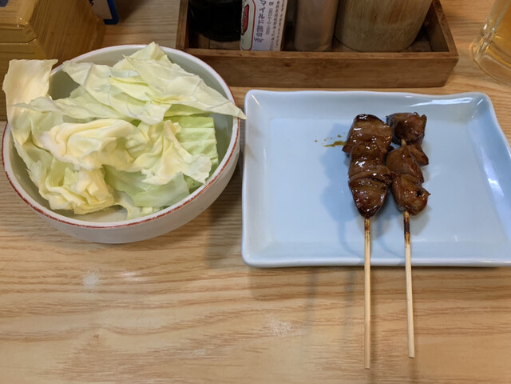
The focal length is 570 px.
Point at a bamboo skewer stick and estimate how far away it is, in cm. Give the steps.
Pixel: (409, 280)
Opposite edges: (402, 139), (412, 357)
Apparent size = sqrt((412 - 402)^2 + (357 - 139)^2) = 218 px
Physical size ≈ 11.8 cm
Distance from the camera = focal length * physical size / apparent size = 570 * 11.8 / 218 = 30.9 cm
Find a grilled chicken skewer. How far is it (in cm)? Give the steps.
Pixel: (369, 191)
Opposite edges: (366, 366), (369, 114)
Apparent size = sqrt((369 - 366)^2 + (366 - 114)^2) = 252 px
Physical size ≈ 15.3 cm
Distance from the camera = focal length * physical size / apparent size = 570 * 15.3 / 252 = 34.6 cm
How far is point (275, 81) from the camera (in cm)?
40.5
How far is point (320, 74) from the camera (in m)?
0.400
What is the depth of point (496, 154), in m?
0.370
